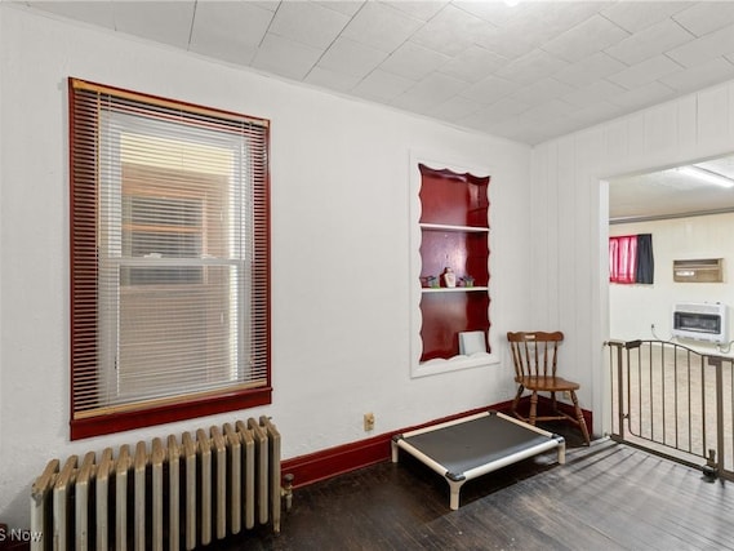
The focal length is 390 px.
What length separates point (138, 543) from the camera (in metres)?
1.74

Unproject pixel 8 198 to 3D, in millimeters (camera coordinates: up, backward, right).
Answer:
(351, -1821, -1620)

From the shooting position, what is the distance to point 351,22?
74.6 inches

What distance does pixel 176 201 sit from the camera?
2.15m

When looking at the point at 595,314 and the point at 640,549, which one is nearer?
the point at 640,549

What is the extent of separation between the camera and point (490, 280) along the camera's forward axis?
11.3ft

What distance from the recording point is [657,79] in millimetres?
2355

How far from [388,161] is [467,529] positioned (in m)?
2.38

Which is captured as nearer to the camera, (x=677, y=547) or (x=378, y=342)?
(x=677, y=547)

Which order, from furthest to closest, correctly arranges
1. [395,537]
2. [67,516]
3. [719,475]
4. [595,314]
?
[595,314] → [719,475] → [395,537] → [67,516]

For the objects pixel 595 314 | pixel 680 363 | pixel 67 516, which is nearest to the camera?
pixel 67 516

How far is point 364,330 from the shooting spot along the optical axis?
2.75m

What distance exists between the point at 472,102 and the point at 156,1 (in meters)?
1.97

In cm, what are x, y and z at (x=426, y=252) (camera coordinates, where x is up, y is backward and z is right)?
(20, -326, 51)

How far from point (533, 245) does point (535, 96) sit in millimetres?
1487

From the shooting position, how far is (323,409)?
8.46 feet

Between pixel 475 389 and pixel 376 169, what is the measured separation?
6.65ft

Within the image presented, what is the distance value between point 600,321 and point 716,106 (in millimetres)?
1690

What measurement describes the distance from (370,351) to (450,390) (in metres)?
0.87

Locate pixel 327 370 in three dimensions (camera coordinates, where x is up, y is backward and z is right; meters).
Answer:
(-0.64, -2.60, -0.26)

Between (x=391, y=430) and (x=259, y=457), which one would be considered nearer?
(x=259, y=457)

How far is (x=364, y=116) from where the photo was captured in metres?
2.75

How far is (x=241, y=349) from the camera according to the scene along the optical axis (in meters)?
2.33
